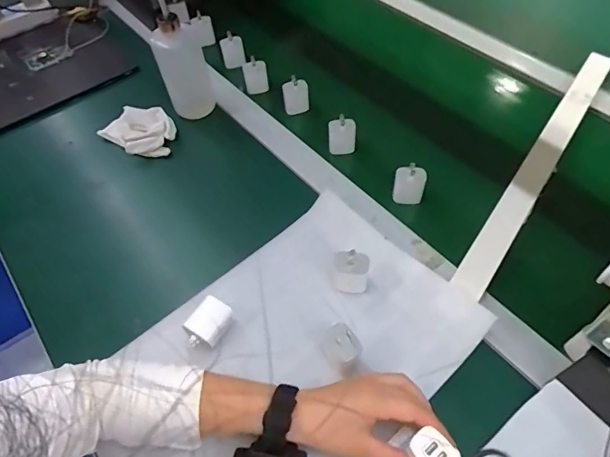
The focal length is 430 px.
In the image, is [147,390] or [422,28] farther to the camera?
[422,28]

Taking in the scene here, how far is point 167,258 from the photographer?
69.4 cm

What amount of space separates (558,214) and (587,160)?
0.377 ft

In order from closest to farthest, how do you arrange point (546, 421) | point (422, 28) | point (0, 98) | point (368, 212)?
1. point (546, 421)
2. point (368, 212)
3. point (0, 98)
4. point (422, 28)

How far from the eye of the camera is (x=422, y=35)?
0.944 m

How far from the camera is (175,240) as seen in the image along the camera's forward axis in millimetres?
692

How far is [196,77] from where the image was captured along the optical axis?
2.481 feet

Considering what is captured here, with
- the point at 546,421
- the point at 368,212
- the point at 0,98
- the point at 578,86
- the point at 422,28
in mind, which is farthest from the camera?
the point at 422,28

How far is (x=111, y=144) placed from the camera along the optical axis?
2.268 feet

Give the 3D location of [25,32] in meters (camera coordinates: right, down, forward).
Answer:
(-0.573, -0.400, 0.882)

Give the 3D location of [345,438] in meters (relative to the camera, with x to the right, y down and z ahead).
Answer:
(0.036, 0.187, 0.384)

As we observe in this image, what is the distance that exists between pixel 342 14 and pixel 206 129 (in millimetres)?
479

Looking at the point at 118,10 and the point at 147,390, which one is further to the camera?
the point at 118,10

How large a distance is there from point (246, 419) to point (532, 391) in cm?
29.1

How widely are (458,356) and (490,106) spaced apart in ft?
2.506

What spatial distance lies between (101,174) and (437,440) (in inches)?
23.37

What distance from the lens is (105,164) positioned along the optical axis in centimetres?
67.9

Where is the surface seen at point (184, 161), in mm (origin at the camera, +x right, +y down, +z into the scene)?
(-189, -104, 674)

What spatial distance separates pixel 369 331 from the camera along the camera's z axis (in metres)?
0.506

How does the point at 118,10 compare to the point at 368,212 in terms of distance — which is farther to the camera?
the point at 118,10

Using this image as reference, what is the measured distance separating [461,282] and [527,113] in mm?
692

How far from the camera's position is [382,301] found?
52.0 cm

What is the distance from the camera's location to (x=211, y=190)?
0.674 m
